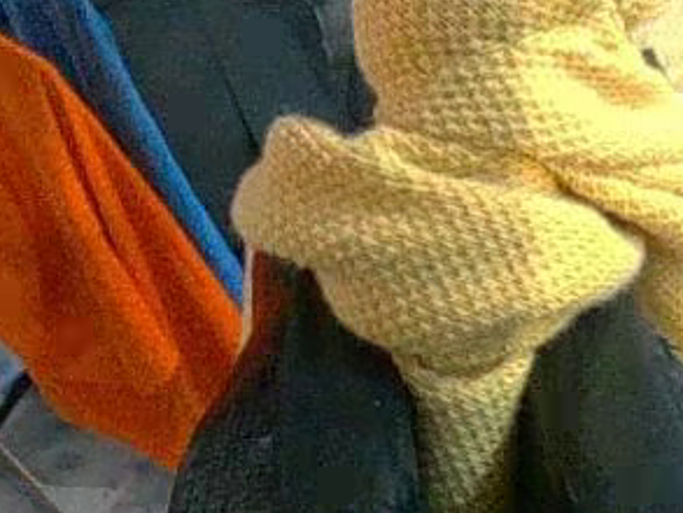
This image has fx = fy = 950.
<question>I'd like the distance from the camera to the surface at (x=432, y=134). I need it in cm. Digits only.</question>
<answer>6.9</answer>
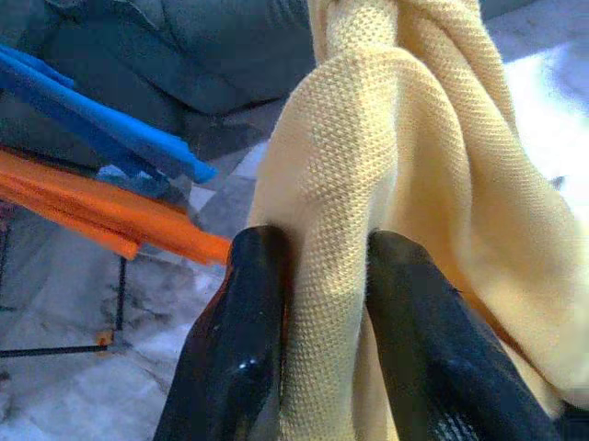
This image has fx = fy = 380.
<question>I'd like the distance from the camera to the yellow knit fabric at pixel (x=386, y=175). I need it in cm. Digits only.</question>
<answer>7.4</answer>
